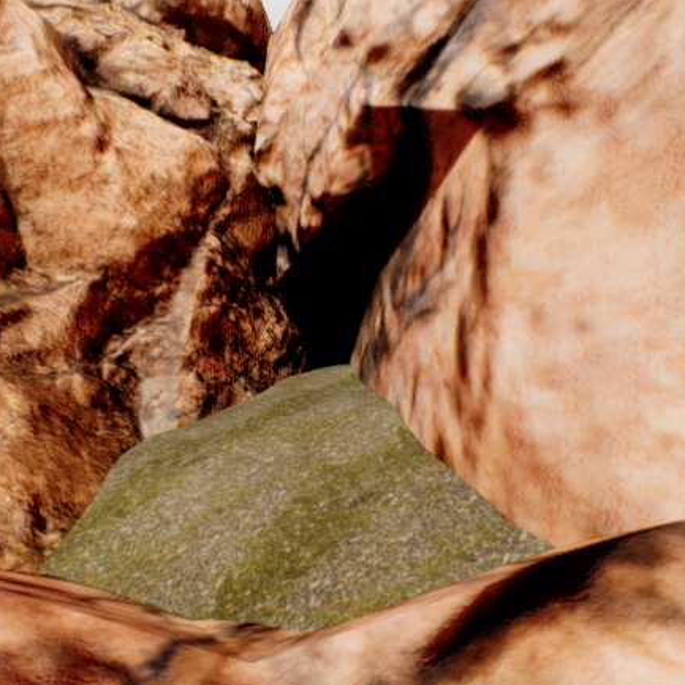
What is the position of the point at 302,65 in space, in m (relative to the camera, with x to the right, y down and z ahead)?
(-0.85, -5.74, 10.26)

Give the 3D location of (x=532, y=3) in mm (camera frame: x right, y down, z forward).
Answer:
(2027, -3657, 5488)

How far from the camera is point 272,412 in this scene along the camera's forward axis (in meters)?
9.29

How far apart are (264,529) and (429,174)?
542 cm

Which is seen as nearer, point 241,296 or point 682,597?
point 682,597

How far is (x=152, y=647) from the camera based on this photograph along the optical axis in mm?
3209

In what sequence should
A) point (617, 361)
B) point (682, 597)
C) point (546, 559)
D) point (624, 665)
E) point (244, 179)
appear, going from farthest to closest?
point (244, 179), point (617, 361), point (546, 559), point (682, 597), point (624, 665)

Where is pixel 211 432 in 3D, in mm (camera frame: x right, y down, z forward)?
(-2309, 1557, 8719)

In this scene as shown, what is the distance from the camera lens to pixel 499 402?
4.99 metres

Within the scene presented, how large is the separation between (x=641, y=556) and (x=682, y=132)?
2.83m

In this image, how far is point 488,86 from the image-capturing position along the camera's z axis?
5767 mm

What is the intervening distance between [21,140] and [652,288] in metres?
8.55

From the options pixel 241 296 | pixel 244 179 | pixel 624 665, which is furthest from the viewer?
pixel 241 296

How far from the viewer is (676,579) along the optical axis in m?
2.94

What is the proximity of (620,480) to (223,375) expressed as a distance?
8.06 meters

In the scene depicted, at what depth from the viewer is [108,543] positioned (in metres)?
6.15

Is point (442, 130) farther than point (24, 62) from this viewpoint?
No

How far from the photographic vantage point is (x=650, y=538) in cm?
321

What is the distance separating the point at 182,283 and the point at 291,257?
2521mm

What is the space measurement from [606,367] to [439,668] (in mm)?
2405

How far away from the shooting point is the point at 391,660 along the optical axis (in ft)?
9.61

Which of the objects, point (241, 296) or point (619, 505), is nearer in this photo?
point (619, 505)

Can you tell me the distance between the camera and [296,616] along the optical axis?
163 inches
